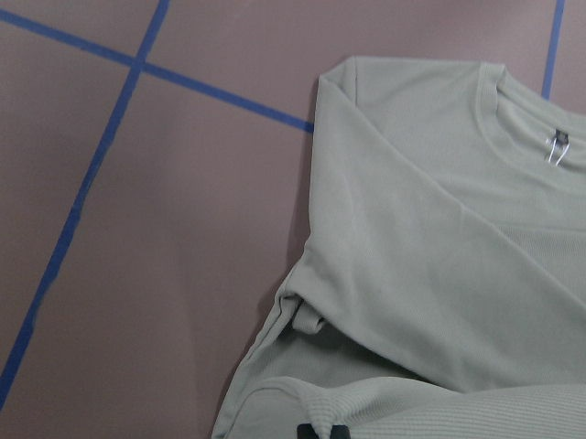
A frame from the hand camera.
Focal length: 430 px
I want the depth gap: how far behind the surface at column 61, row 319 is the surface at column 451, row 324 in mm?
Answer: I'd say 59 millimetres.
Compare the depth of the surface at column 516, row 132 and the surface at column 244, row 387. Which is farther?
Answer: The surface at column 516, row 132 is deeper.
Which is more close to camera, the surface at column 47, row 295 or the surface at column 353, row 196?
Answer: The nearer one is the surface at column 47, row 295.
